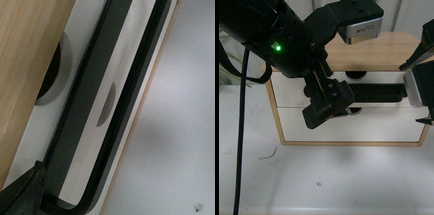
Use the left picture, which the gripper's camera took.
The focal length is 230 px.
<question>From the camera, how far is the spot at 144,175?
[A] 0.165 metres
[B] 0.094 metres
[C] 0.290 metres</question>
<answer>C</answer>
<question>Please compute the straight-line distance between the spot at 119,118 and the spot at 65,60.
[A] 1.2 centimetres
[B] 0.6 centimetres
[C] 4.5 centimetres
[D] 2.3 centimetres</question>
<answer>C</answer>
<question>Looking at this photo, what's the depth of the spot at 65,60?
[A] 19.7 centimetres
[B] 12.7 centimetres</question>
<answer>B</answer>
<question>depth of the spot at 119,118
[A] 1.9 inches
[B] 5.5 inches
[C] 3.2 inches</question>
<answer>B</answer>
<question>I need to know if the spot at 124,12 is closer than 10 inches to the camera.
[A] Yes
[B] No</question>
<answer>A</answer>
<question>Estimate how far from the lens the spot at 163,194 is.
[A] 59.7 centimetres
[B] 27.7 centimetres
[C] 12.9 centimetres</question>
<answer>B</answer>
